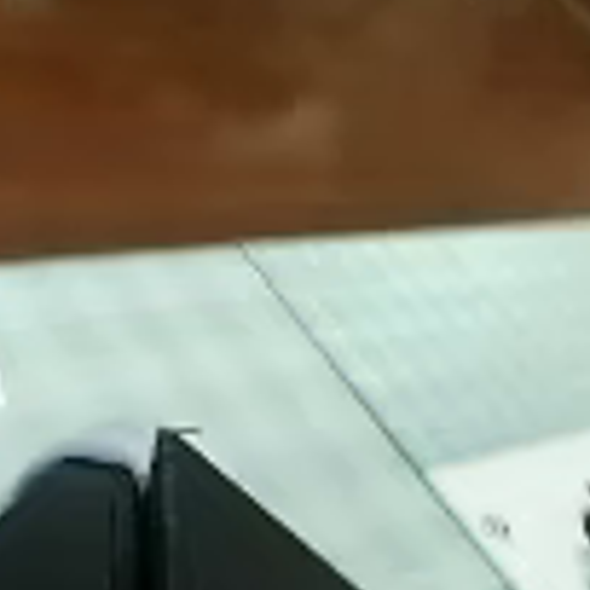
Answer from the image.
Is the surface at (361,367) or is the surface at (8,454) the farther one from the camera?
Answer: The surface at (361,367)
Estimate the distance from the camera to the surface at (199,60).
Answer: 357.4 centimetres
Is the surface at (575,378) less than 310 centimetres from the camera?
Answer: Yes
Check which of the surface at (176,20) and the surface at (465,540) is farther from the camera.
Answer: The surface at (176,20)
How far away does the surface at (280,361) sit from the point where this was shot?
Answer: 110.6 centimetres
